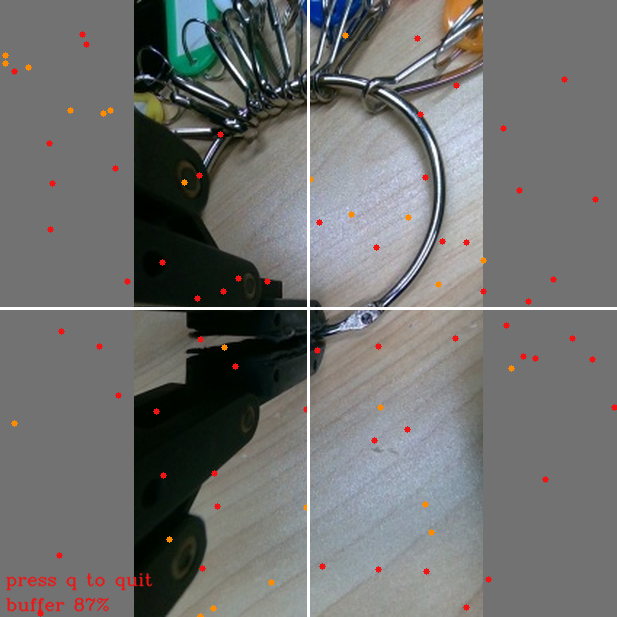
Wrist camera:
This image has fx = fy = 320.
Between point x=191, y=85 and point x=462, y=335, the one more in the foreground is point x=462, y=335.
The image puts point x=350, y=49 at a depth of 0.104 m.
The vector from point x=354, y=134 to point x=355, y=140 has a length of 0.002 m.
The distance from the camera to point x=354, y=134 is 0.105 m.
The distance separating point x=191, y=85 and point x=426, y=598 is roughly 0.188 m.
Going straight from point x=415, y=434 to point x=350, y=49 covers 0.126 m.
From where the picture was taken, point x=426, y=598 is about 0.094 m away.
